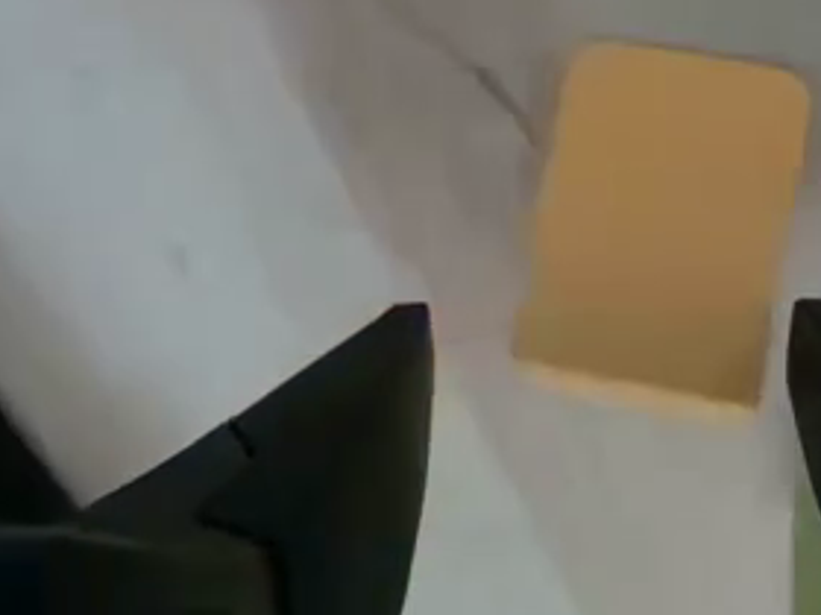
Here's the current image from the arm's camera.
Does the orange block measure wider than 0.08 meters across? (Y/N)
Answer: N.
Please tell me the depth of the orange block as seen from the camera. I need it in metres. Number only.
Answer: 0.122
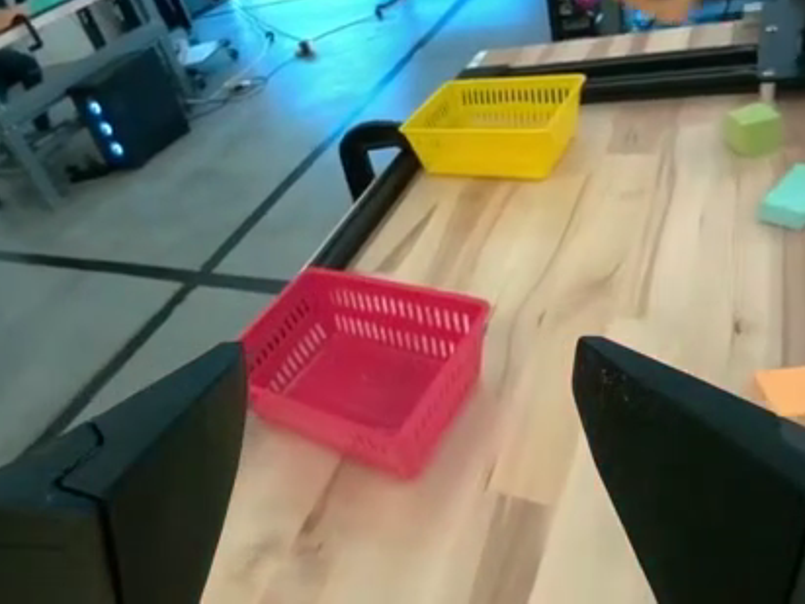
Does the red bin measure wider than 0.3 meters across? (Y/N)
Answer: N.
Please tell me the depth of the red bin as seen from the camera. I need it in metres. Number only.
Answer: 0.454
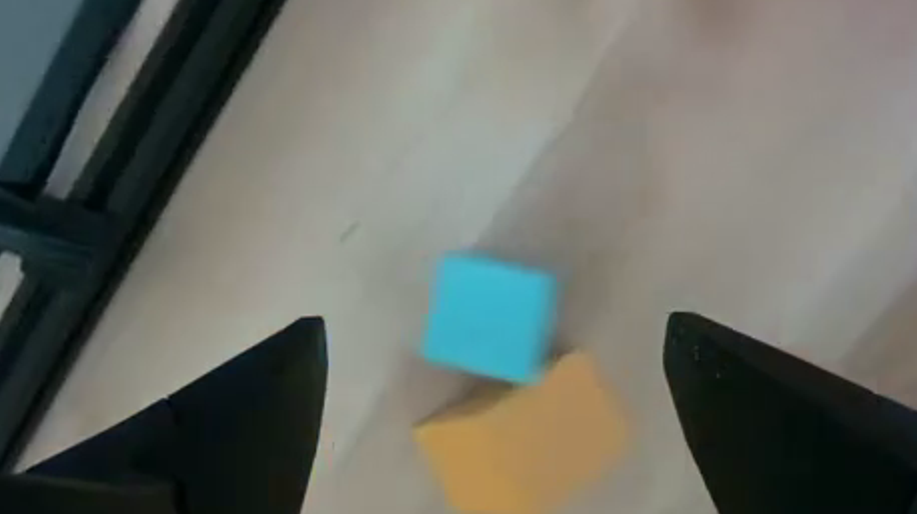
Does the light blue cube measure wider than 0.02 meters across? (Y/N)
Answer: Y.
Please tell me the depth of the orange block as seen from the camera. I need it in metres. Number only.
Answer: 0.172
